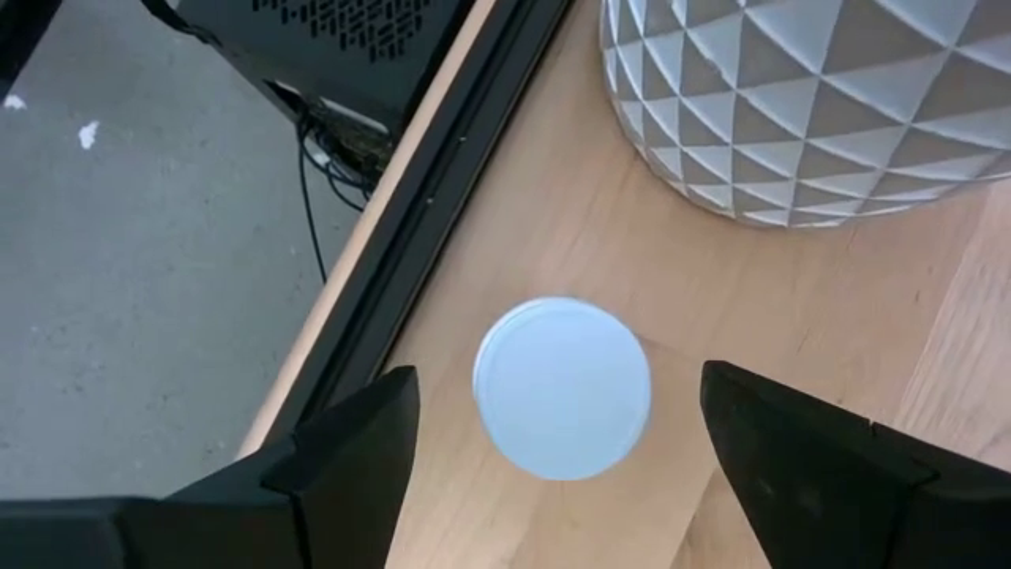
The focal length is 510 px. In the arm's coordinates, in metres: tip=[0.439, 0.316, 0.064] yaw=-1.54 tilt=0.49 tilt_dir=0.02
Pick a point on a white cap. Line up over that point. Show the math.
White cap: pixel (559, 365)
Spot straight below the gripper: (556, 379)
Offset right in the picture: about 0.000 m
Offset up in the picture: about 0.003 m
Picture right, in the arm's axes = (cos(yaw), sin(yaw)) = (cos(-1.54), sin(-1.54)) = (0.031, -1.000)
Picture up, in the arm's axes = (-sin(yaw), cos(yaw)) = (1.000, 0.031)
Move = offset right * picture right + offset up * picture up = 0.000 * (0.031, -1.000) + 0.003 * (1.000, 0.031) = (0.003, 0.000) m
Target = tip + move = (0.439, 0.316) + (0.003, 0.000) = (0.442, 0.316) m
Length of the move = sqrt(0.003^2 + 0.000^2) = 0.003 m
Lined up already (within 0.02 m)? 0.003 < 0.02, so yes
